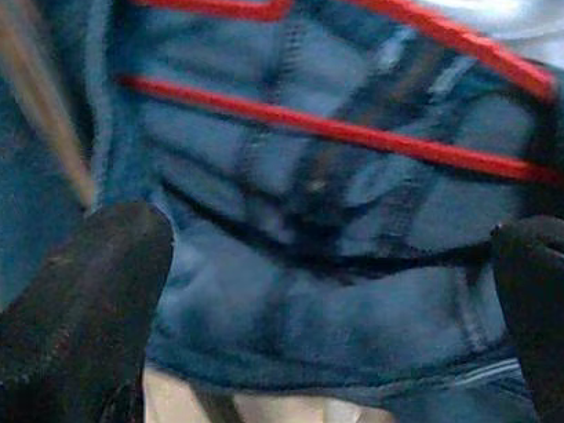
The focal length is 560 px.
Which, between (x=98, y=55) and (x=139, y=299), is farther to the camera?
(x=98, y=55)

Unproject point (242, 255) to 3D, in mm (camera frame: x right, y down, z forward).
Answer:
(-20, 22, 283)

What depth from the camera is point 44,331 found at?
0.064 meters

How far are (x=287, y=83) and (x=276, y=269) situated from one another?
92 millimetres

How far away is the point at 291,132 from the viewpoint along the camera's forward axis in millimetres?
247

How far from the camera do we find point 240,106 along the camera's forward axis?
247 millimetres

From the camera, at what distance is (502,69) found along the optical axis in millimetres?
204

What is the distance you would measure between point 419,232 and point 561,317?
0.170m

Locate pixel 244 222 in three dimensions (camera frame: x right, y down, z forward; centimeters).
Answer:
(-1.9, 0.5, 27.9)

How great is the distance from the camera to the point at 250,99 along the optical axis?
9.84 inches

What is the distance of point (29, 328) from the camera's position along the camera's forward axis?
0.065 metres

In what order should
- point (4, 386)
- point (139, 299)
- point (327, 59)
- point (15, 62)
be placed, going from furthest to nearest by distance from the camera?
1. point (327, 59)
2. point (15, 62)
3. point (139, 299)
4. point (4, 386)

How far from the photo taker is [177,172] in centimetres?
27.4

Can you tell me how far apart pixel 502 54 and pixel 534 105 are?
0.90 inches

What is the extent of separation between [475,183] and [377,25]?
8.1 cm

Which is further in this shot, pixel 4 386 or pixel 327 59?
pixel 327 59

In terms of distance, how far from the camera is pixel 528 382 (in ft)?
0.299

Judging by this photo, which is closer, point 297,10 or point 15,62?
point 15,62

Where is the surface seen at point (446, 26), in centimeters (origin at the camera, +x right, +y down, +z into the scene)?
(6.3, -7.1, 21.2)

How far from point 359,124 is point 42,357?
0.640 feet

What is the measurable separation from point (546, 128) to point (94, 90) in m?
0.166

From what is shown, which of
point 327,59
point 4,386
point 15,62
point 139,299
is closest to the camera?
point 4,386

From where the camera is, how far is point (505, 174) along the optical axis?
0.216 metres
